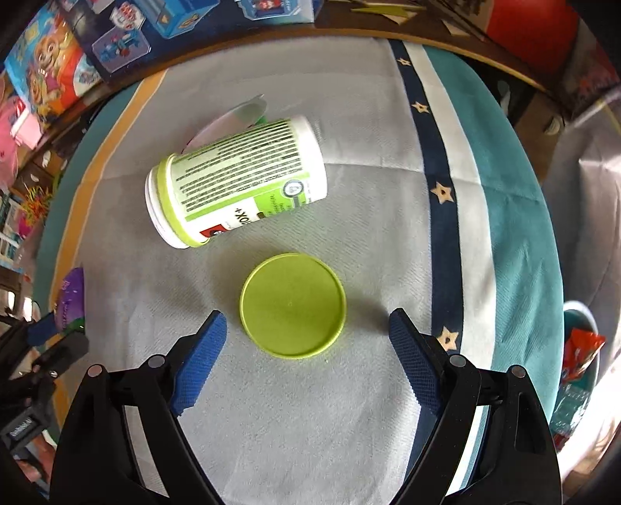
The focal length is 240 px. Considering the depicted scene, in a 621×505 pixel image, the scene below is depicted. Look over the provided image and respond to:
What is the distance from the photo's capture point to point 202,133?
0.156 meters

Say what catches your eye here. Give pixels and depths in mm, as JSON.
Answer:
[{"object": "green lid", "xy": [293, 305], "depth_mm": 117}]

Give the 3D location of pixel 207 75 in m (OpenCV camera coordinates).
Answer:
(-0.120, -0.210, 0.211)

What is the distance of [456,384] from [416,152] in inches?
5.77

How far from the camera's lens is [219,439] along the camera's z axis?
10.5 centimetres

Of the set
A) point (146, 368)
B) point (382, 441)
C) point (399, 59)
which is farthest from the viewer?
point (399, 59)

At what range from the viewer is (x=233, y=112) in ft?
0.501

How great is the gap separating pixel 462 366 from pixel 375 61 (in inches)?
10.76

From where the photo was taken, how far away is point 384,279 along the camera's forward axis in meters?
0.125

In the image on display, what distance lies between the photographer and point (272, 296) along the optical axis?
0.394 feet

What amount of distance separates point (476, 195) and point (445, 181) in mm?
26

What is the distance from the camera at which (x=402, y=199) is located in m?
0.138

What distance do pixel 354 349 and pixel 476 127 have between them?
0.678ft

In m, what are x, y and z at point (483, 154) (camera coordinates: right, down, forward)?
(0.141, -0.077, 0.142)

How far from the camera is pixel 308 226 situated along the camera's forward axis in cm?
13.9

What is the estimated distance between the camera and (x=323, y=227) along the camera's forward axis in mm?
138

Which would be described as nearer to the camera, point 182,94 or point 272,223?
point 272,223

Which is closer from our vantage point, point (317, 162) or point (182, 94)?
point (317, 162)
